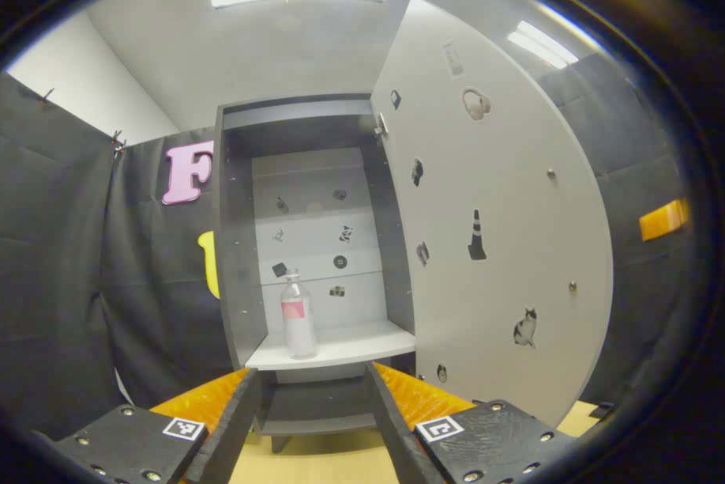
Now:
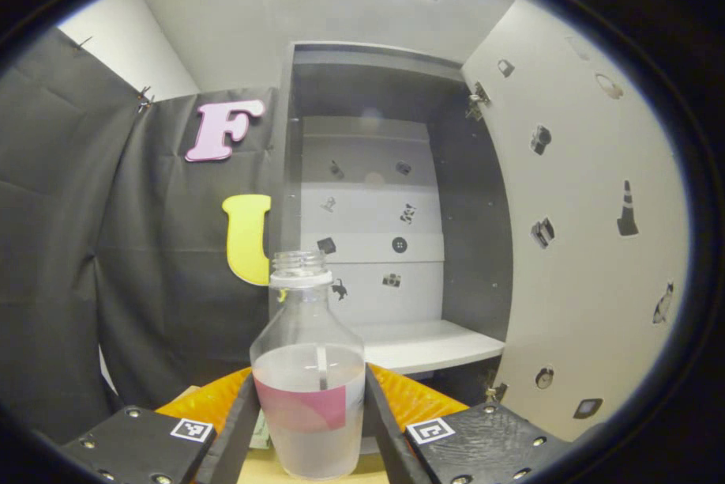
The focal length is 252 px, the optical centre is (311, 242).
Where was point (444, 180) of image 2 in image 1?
[375, 201]
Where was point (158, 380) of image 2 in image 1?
[167, 391]
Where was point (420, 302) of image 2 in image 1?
[364, 307]
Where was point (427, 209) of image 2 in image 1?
[363, 227]
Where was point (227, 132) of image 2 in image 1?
[193, 174]
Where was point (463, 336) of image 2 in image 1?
[394, 334]
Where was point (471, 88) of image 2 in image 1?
[376, 120]
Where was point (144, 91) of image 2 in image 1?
[116, 136]
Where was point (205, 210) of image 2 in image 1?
[184, 246]
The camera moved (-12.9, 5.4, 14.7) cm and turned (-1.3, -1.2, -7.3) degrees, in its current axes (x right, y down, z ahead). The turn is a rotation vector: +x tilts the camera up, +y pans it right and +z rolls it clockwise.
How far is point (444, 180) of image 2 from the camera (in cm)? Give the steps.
In image 1: (375, 201)
Lens distortion: too large to triangulate
Estimated depth: about 58.3 cm
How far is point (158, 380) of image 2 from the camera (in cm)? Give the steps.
In image 1: (167, 391)
Lens distortion: too large to triangulate
Estimated depth: about 70.1 cm
